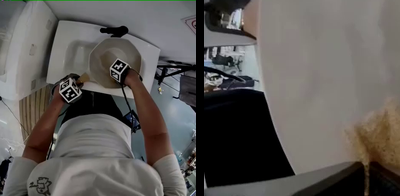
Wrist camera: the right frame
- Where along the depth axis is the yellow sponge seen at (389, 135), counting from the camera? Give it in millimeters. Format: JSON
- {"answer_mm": 90}
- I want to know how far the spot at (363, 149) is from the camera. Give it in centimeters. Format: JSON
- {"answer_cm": 10.1}
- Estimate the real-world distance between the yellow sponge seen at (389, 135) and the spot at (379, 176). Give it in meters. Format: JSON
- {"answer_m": 0.036}
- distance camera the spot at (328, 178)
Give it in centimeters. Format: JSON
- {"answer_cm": 7.7}
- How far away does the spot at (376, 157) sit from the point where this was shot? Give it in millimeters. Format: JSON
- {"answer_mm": 92}
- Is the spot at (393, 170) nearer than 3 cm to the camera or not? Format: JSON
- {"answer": false}
